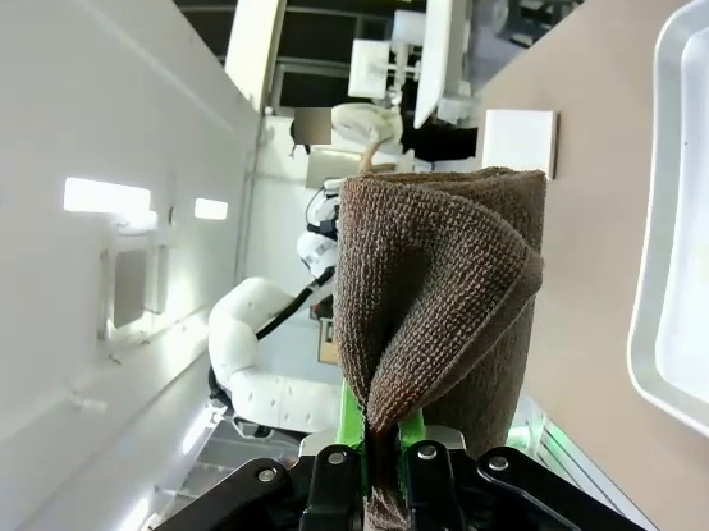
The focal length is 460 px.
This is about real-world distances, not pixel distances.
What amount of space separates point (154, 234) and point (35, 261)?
1.378 m

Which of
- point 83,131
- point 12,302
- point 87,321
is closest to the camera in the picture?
point 12,302

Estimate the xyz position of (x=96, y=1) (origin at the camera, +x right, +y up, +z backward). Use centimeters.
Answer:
(-142.0, 143.6, -199.2)

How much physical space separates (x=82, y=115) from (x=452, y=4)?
1.937 metres

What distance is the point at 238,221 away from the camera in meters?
5.319

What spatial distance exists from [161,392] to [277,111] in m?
3.419

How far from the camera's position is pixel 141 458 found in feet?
10.100

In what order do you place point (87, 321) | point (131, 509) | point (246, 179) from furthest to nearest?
point (246, 179) > point (131, 509) > point (87, 321)

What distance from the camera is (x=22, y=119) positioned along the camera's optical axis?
5.433 ft

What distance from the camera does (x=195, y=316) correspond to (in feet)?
13.844

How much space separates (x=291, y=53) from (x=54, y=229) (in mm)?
4084

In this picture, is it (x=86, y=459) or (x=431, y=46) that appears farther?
(x=86, y=459)

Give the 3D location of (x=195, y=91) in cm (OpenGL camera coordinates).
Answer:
(-136.4, 148.0, -364.9)

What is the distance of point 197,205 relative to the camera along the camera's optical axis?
13.279 ft

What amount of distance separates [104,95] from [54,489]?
222.9 centimetres

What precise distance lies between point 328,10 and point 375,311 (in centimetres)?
596.7

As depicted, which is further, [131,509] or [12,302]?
[131,509]

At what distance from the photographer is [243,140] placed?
5094 millimetres

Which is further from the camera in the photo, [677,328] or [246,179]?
[246,179]

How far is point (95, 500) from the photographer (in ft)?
7.739

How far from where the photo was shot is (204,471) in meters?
4.214

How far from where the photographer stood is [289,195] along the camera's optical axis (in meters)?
5.394

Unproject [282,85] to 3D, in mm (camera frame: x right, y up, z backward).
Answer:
(-877, 2169, -5307)
